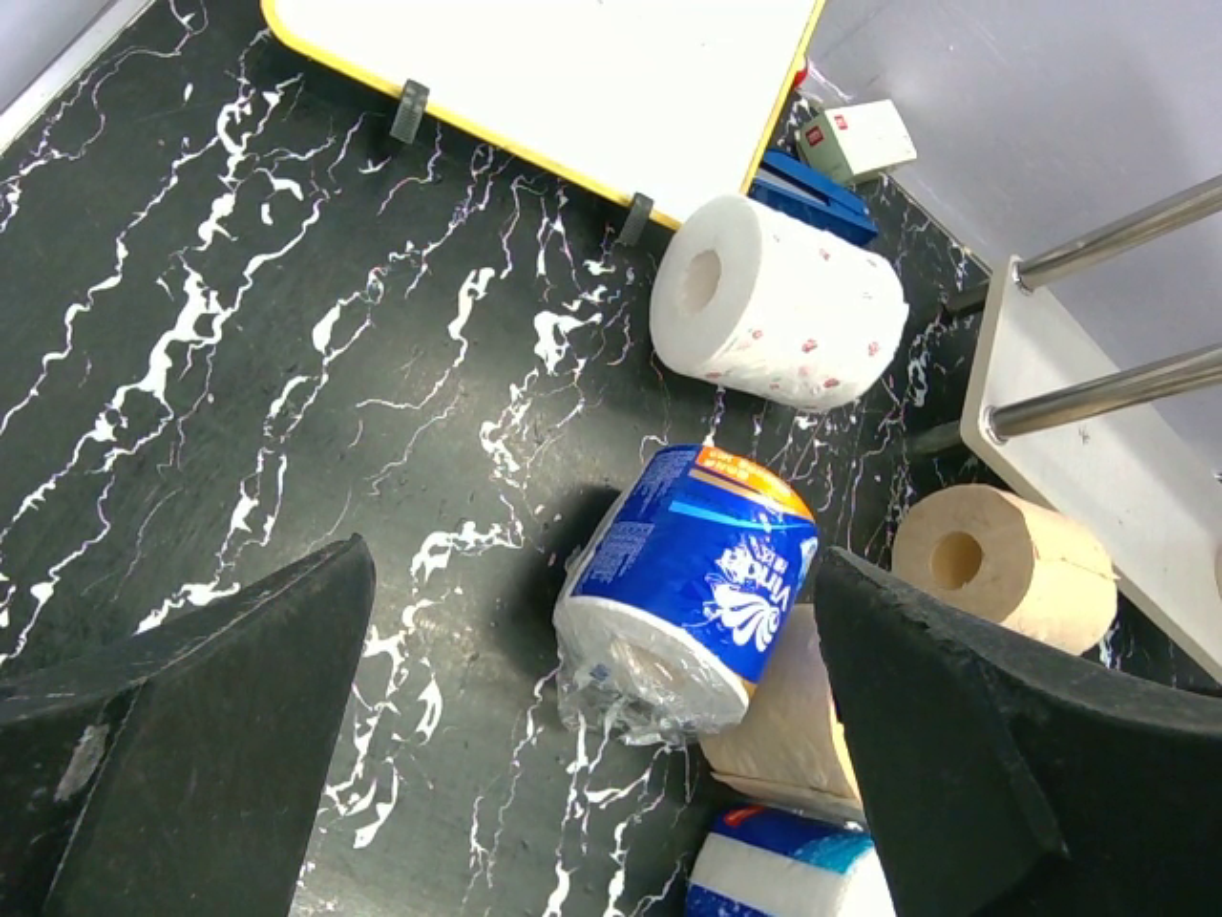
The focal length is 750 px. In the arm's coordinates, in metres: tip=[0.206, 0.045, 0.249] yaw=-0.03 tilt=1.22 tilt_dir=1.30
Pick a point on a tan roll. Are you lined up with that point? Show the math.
Tan roll: at (1003, 558)
Going straight down, the gripper lands at: (316, 621)
Gap right in the image ≈ 0.398 m
Gap up in the image ≈ 0.051 m
Image right, in the arm's axes = (cos(yaw), sin(yaw)) = (cos(-0.03), sin(-0.03)) = (1.000, -0.030)
Image up, in the arm's axes = (-sin(yaw), cos(yaw)) = (0.030, 1.000)
Move = gap right × image right + gap up × image up = 0.398 × (1.000, -0.030) + 0.051 × (0.030, 1.000) = (0.400, 0.039) m
New position = tip + move = (0.206, 0.045) + (0.400, 0.039) = (0.606, 0.084) m
Distance to move = √(0.400² + 0.039²) = 0.402 m
Lined up (within 0.02 m)? 0.402 ≥ 0.02, so no
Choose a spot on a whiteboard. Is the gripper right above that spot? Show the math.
Whiteboard: at (631, 96)
Going straight down, the gripper lands at: (316, 621)
Gap right in the image ≈ 0.132 m
Gap up in the image ≈ 0.306 m
Image right, in the arm's axes = (cos(yaw), sin(yaw)) = (cos(-0.03), sin(-0.03)) = (1.000, -0.030)
Image up, in the arm's axes = (-sin(yaw), cos(yaw)) = (0.030, 1.000)
Move = gap right × image right + gap up × image up = 0.132 × (1.000, -0.030) + 0.306 × (0.030, 1.000) = (0.141, 0.302) m
New position = tip + move = (0.206, 0.045) + (0.141, 0.302) = (0.347, 0.347) m
Distance to move = √(0.141² + 0.302²) = 0.333 m
Lined up (within 0.02 m)? 0.333 ≥ 0.02, so no
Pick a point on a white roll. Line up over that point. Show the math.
White roll: at (774, 310)
Going straight down, the gripper lands at: (316, 621)
Gap right in the image ≈ 0.201 m
Gap up in the image ≈ 0.170 m
Image right, in the arm's axes = (cos(yaw), sin(yaw)) = (cos(-0.03), sin(-0.03)) = (1.000, -0.030)
Image up, in the arm's axes = (-sin(yaw), cos(yaw)) = (0.030, 1.000)
Move = gap right × image right + gap up × image up = 0.201 × (1.000, -0.030) + 0.170 × (0.030, 1.000) = (0.206, 0.164) m
New position = tip + move = (0.206, 0.045) + (0.206, 0.164) = (0.412, 0.209) m
Distance to move = √(0.206² + 0.164²) = 0.263 m
Already lined up (within 0.02 m)? 0.263 ≥ 0.02, so no
